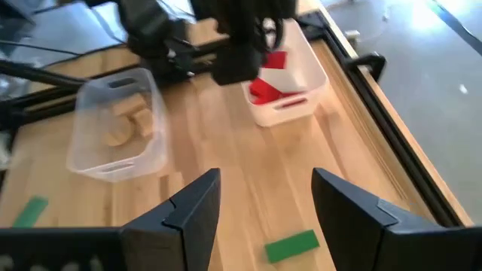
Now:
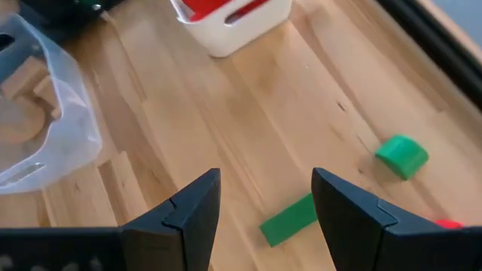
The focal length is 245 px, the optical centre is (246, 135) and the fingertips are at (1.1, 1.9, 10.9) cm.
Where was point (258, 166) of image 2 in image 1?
[272, 206]
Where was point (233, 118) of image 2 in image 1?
[262, 169]
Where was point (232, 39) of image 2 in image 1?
[275, 118]
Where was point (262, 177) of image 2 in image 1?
[273, 213]
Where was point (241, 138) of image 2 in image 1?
[265, 185]
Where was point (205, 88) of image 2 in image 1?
[248, 144]
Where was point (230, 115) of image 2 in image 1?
[260, 166]
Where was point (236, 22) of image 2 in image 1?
[281, 110]
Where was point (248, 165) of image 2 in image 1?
[266, 204]
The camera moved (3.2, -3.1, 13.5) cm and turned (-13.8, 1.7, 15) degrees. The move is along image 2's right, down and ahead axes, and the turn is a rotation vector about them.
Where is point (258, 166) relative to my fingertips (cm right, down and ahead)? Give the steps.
Same point in image 1: (272, 206)
Lens distortion: small
With the camera's turn undone = (272, 206) rotated by (13.8, -1.7, -15) degrees = (273, 138)
Shift in y = 138 - 166 = -28 px
Pixels from centre = 138 - 135 = 3 px
Depth = (focal length · move down - pixels from centre · move ahead) / shift = (245 · (-3.1) - 3 · 13.5) / (-28) = (-759.5 - 40.5) / (-28) = -800 / (-28) = 28.6 cm
Right of the camera = (x - centre x) · depth / focal length = (258 - 246) · 28.6 / 245 = 1.4 cm
Down from the camera = (y - centre y) · depth / focal length = (166 - 135) · 28.6 / 245 = 3.6 cm
Offset = (right, down, depth) - fingertips = (1.4, 3.6, 28.6) - (1.1, 1.9, 10.9) = (0.3, 1.7, 17.7) cm
Between the fingers? no
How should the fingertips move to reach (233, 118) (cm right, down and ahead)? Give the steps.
Same point in image 1: (262, 169)
Lens distortion: small
With the camera's turn undone = (262, 169) rotated by (13.8, -1.7, -15) degrees = (255, 106)
Shift in x = 255 - 233 = 22 px
Pixels from centre = 255 - 246 = 9 px
Depth = (focal length · move right - pixels from centre · move ahead) / shift = (245 · 3.2 - 9 · 13.5) / 22 = (784 - 121.5) / 22 = 662.5 / 22 = 30.1 cm
Right of the camera = (x - centre x) · depth / focal length = (233 - 246) · 30.1 / 245 = -1.6 cm
Down from the camera = (y - centre y) · depth / focal length = (118 - 135) · 30.1 / 245 = -2.1 cm
Offset = (right, down, depth) - fingertips = (-1.6, -2.1, 30.1) - (1.1, 1.9, 10.9) = (-2.7, -4.0, 19.2) cm
Between the fingers? no
